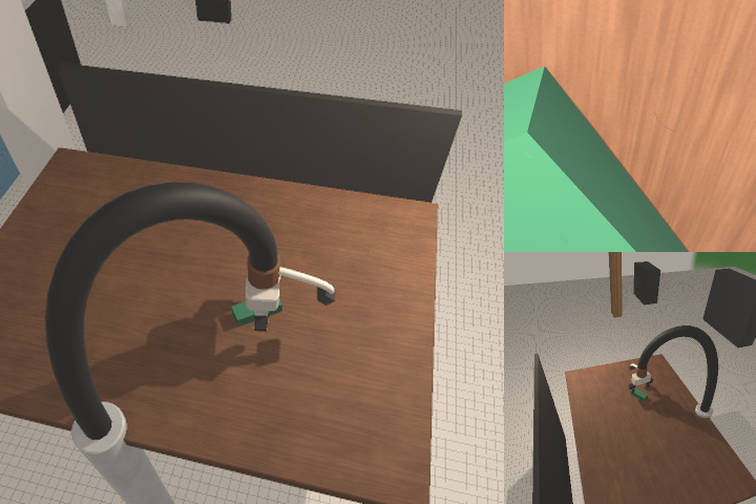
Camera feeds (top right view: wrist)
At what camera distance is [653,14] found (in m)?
0.109

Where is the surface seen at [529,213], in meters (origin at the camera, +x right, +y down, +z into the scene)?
(-0.026, 0.023, 0.121)

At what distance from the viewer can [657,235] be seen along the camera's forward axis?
15.2 cm

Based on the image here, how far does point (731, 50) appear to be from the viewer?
115 millimetres

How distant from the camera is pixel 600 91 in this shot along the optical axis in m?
0.124

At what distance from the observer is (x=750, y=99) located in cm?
12.5

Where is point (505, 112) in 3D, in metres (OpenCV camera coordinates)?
(-0.030, -0.003, 0.112)

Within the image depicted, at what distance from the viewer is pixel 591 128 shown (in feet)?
0.433

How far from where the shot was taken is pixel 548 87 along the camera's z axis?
0.117 m

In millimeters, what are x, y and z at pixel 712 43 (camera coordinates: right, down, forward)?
(20, -20, 114)

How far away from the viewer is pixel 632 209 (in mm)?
140

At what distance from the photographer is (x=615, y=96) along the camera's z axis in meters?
0.125
